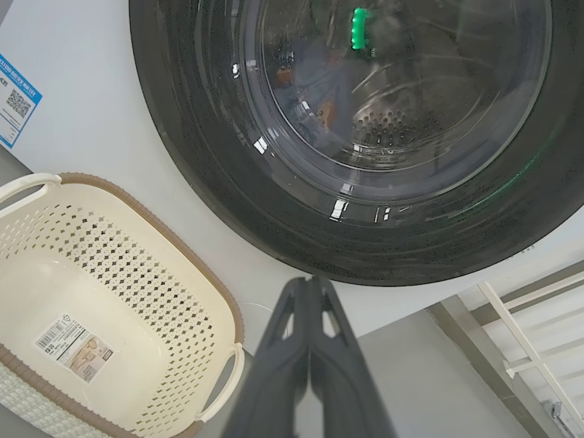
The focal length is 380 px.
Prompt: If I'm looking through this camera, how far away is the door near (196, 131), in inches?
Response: about 15.7 inches

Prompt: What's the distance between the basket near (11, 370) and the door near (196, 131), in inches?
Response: about 10.1 inches

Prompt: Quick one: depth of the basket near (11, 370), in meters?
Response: about 0.290 meters

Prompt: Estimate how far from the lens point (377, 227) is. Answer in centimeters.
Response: about 42.5 centimeters

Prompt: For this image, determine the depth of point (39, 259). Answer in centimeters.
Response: about 49.0 centimeters

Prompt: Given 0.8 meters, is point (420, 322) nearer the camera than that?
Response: no

